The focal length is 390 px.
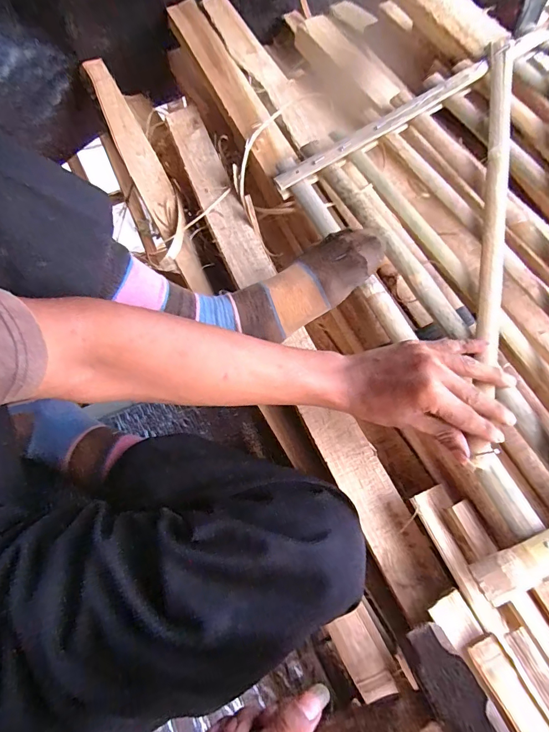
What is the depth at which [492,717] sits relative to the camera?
21.2cm

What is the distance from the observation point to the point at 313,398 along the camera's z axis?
0.344m

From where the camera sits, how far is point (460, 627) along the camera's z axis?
0.321 m

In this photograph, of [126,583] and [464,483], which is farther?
[464,483]

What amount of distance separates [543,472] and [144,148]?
62.9 cm

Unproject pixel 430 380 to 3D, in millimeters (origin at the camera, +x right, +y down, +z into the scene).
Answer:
(122, 12, 322)

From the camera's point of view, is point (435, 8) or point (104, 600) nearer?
point (104, 600)

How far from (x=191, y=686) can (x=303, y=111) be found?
0.636 metres

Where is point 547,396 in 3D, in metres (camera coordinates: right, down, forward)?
(0.245, 0.028, 0.377)

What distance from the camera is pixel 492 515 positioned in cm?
34.9

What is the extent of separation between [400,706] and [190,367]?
0.248 m

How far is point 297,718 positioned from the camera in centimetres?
22.6

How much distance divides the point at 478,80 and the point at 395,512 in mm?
499

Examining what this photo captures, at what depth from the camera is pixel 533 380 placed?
0.383 meters

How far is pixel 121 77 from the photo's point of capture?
0.688 m

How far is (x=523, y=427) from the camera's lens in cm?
35.9

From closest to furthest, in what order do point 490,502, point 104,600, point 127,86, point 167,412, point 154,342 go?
point 154,342 → point 104,600 → point 490,502 → point 167,412 → point 127,86

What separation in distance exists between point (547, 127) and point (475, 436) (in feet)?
1.202

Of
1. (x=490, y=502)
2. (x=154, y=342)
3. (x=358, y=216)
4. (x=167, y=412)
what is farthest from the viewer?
(x=167, y=412)

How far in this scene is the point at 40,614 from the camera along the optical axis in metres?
0.292

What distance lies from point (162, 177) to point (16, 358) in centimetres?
44.2

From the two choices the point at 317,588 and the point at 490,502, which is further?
the point at 490,502

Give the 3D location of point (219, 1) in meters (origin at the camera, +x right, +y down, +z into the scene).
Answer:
(-0.085, -0.539, 0.594)
